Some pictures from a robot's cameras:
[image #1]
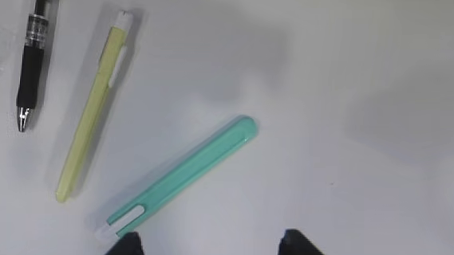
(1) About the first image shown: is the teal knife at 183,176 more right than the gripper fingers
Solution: nope
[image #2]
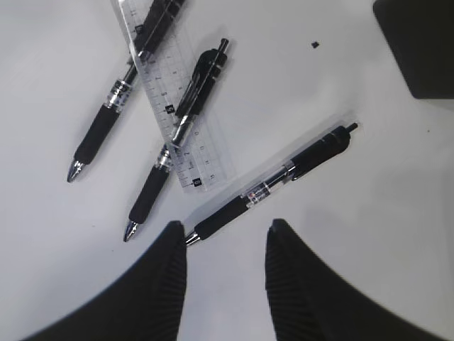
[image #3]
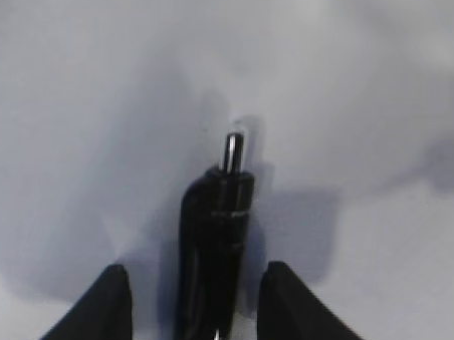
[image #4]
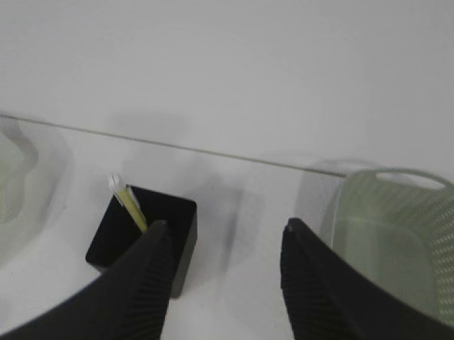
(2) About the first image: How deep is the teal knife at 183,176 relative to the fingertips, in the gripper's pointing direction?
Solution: About 13 centimetres.
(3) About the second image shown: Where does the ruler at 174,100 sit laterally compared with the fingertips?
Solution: Roughly 3 centimetres left.
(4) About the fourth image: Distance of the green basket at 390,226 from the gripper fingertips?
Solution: It measures 36 centimetres.
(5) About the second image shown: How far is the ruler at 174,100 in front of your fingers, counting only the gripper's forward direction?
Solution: About 12 centimetres along the axis.
